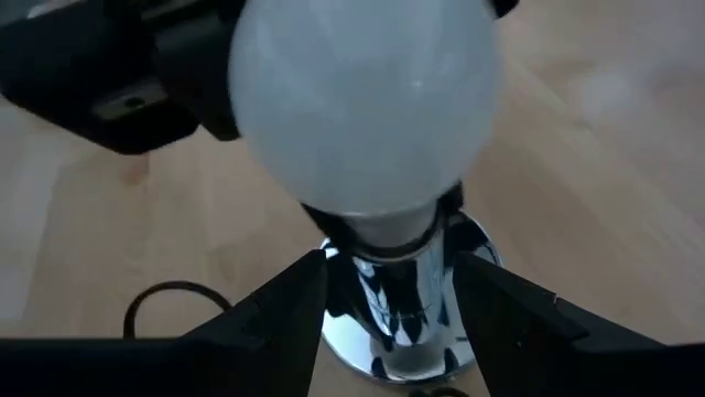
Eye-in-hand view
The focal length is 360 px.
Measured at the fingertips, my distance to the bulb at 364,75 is 6.1 centimetres.
